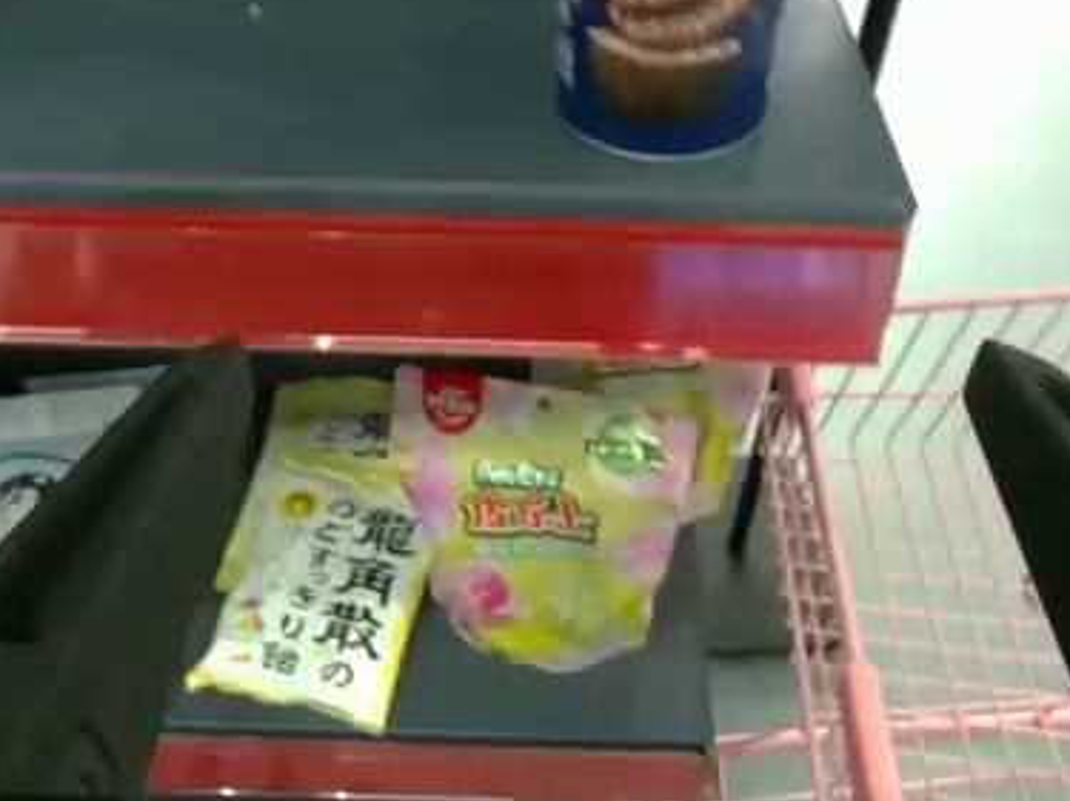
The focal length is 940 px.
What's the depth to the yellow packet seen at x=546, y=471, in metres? The depth is 0.512 metres.
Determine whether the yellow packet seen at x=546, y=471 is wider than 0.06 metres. yes
